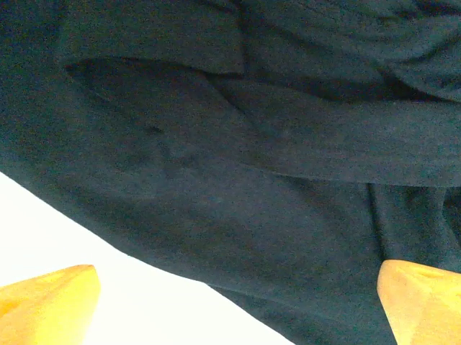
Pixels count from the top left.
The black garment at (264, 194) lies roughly 9.1 cm from the fingertips.
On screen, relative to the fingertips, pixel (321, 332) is lower.
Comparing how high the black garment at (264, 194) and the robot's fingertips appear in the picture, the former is higher.
